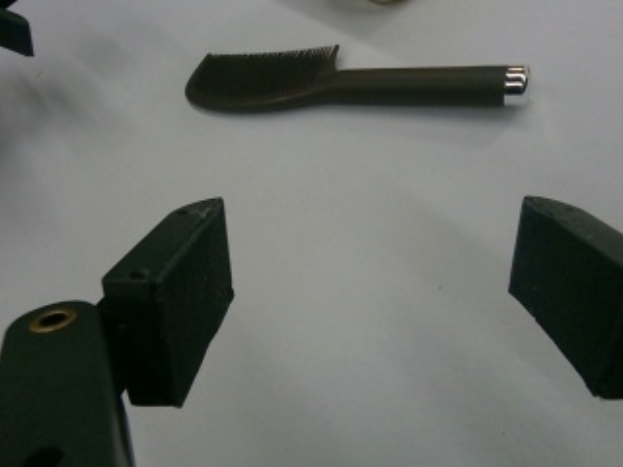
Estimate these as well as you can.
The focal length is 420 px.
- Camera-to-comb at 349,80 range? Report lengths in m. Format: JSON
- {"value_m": 0.234}
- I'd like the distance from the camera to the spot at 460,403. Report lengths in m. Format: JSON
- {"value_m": 0.153}
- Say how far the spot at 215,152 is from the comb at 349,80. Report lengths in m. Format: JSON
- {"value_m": 0.091}
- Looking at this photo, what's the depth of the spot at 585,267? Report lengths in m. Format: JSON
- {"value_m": 0.076}
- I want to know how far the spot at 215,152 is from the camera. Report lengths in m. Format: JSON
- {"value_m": 0.260}
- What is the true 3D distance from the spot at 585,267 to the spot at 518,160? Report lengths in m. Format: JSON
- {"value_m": 0.129}
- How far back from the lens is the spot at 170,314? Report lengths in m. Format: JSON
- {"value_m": 0.073}
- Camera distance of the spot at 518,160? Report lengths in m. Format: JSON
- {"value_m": 0.190}
